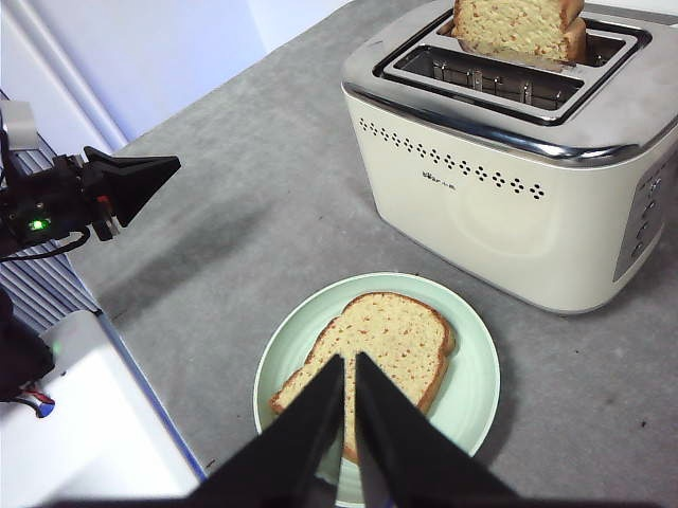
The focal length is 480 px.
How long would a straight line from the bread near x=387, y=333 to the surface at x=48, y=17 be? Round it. 123 cm.
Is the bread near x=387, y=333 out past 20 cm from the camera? Yes.
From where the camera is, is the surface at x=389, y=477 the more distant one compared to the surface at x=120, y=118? No.
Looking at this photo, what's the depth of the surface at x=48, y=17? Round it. 114 cm.
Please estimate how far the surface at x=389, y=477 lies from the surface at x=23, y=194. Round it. 44 cm.
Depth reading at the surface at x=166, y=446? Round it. 42 cm.
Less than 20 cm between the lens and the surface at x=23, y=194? No.
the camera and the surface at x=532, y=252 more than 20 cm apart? Yes.
